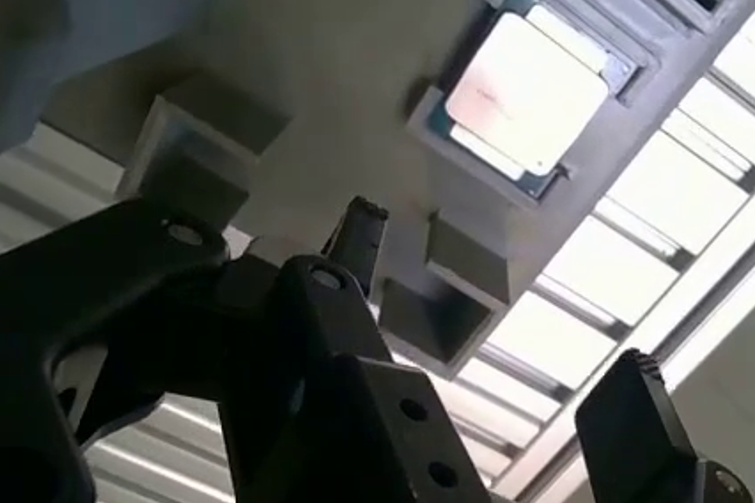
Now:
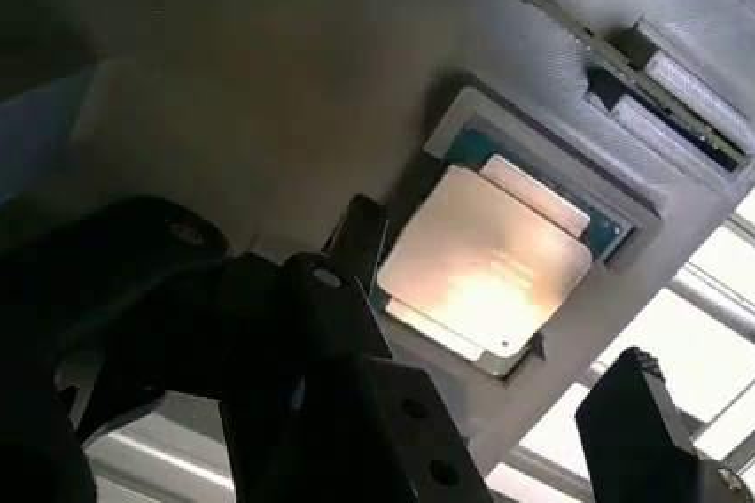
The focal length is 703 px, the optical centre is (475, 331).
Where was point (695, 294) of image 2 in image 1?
[685, 138]
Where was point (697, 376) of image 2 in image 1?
[685, 211]
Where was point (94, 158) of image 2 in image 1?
[231, 12]
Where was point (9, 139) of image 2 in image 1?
out of view
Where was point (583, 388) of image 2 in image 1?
[597, 221]
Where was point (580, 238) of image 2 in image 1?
[599, 74]
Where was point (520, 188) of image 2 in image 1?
[555, 32]
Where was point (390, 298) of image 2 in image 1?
[455, 123]
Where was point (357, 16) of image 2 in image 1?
out of view
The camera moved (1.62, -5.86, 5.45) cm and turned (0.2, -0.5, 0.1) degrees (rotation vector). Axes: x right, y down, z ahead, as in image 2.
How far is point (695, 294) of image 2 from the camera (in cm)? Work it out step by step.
In image 1: (685, 138)
Lens distortion: small
Without the rotation = (685, 138) rotated by (-0.2, 0.5, -0.1) degrees = (691, 140)
Disparity in y = 140 − 294 = -154 px
Pixels from centre = 140 − 331 = -191 px
Depth = (focal length × move down − pixels from centre × move ahead) ÷ disparity = (703 × (-5.86) − (-191) × 5.45) ÷ (-154) = (-4119.58 − (-1040.95)) ÷ (-154) = -3078.63 ÷ (-154) = 20.0 cm
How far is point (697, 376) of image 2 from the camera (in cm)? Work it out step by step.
In image 1: (685, 211)
Lens distortion: small
Without the rotation = (685, 211) rotated by (-0.2, 0.5, -0.1) degrees = (691, 213)
Disparity in y = 213 − 376 = -163 px
Pixels from centre = 213 − 331 = -118 px
Depth = (focal length × move down − pixels from centre × move ahead) ÷ disparity = (703 × (-5.86) − (-118) × 5.45) ÷ (-163) = (-4119.58 − (-643.1)) ÷ (-163) = -3476.48 ÷ (-163) = 21.3 cm
